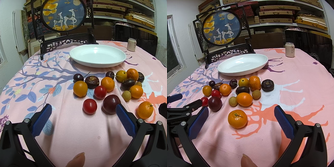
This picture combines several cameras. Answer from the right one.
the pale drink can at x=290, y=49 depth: 41.2cm
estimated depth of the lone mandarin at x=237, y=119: 13.7cm
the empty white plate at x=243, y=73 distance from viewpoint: 29.0cm
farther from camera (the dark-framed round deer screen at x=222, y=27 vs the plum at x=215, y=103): The dark-framed round deer screen
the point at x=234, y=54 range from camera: 59.7cm
